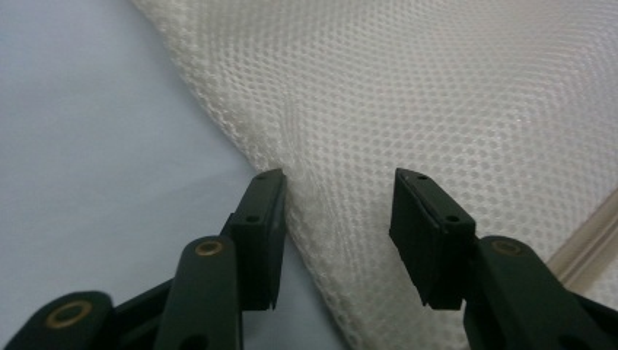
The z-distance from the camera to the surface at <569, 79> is 6.7 inches.
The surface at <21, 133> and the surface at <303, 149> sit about 4.4 inches from each other.
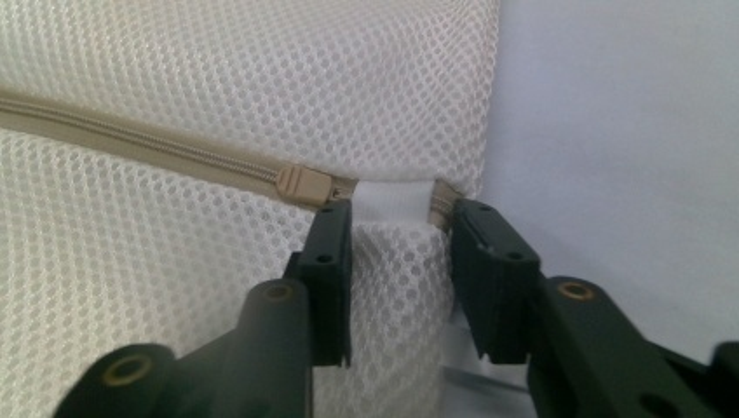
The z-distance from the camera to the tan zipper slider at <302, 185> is 4.3 inches.
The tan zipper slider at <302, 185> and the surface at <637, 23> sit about 6.3 inches from each other.
